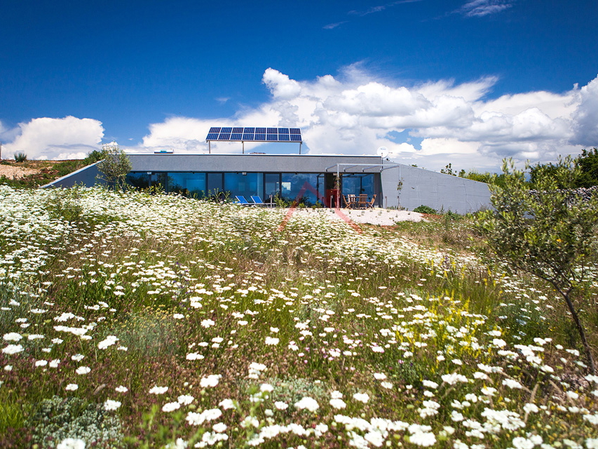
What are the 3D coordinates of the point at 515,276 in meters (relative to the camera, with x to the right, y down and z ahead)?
(3.96, 0.96, 5.94)

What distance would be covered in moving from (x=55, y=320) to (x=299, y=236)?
242 inches

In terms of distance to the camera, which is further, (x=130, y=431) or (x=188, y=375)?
(x=188, y=375)

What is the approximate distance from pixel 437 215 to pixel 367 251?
1745 centimetres

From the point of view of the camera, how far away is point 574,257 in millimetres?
3465

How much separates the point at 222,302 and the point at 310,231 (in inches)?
210

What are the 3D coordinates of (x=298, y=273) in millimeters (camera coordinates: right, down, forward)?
(-11, 841, 5657)

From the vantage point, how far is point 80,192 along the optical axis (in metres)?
12.7

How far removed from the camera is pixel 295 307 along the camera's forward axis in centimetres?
406

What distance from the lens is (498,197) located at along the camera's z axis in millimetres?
3934

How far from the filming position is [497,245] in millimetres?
3927

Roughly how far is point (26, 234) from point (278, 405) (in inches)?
247

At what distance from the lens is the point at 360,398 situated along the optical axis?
85.4 inches

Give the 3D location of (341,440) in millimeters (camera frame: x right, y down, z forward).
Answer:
(274, 1409, 2134)

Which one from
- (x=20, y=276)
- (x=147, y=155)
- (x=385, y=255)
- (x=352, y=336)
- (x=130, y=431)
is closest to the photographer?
(x=130, y=431)

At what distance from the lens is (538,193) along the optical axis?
3957 millimetres

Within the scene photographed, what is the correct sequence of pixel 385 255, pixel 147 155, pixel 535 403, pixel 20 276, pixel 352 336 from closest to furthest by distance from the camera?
pixel 535 403
pixel 352 336
pixel 20 276
pixel 385 255
pixel 147 155

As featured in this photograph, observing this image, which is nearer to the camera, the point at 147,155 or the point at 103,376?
the point at 103,376

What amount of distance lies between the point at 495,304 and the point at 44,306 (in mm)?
5522

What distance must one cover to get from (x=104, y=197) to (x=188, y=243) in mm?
7894

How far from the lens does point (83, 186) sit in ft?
47.7

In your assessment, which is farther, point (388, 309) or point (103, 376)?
point (388, 309)

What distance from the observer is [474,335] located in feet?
11.6
